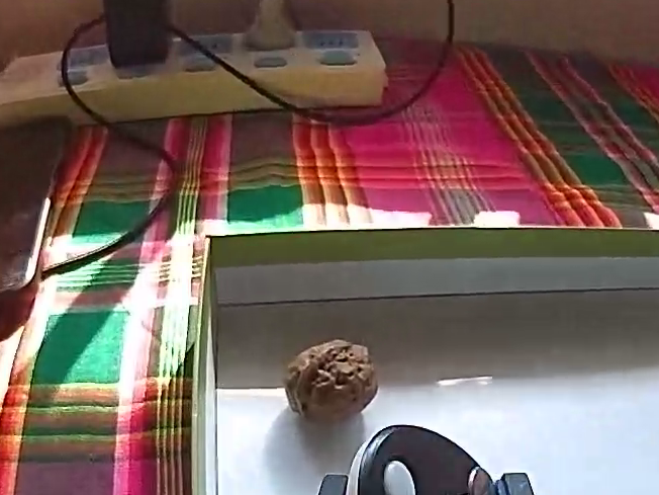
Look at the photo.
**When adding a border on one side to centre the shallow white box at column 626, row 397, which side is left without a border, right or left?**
left

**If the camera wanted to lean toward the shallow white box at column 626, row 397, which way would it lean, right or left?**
right

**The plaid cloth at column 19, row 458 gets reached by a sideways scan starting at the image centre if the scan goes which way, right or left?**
left

